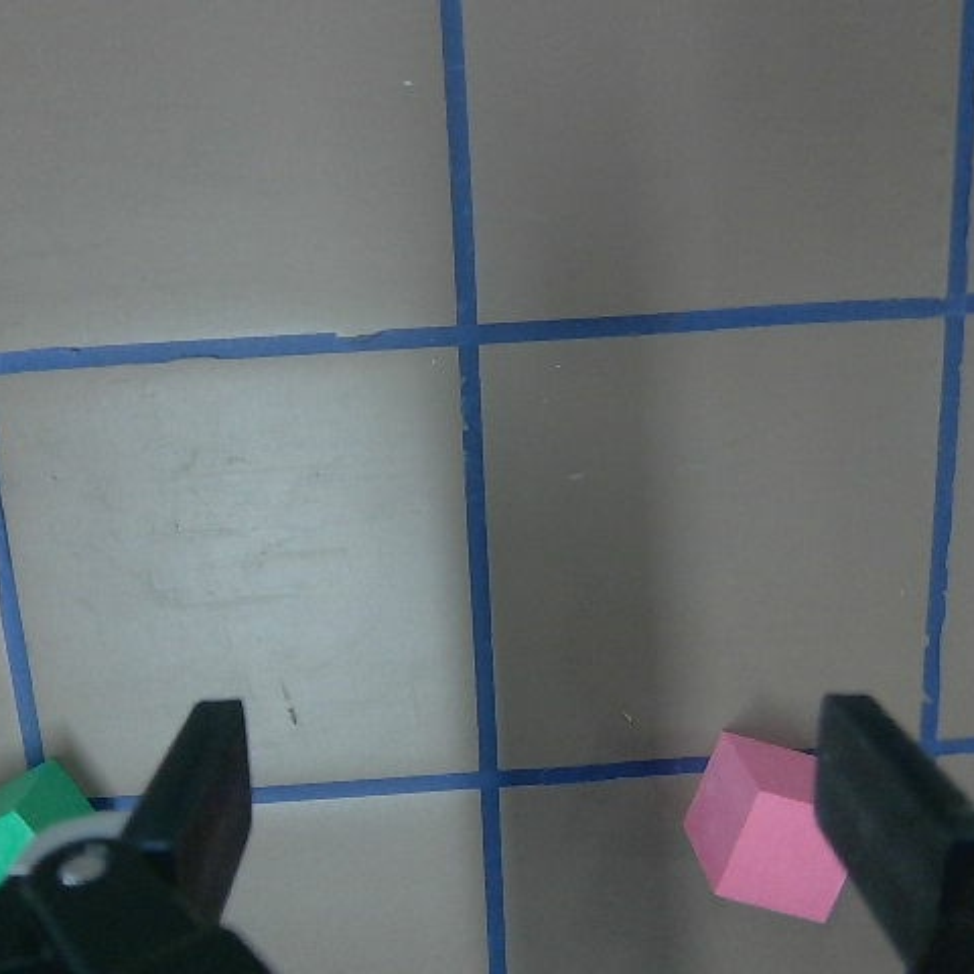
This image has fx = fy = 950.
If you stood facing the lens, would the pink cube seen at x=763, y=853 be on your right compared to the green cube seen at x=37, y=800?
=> No
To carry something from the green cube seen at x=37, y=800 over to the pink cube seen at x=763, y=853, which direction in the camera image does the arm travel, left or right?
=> Right
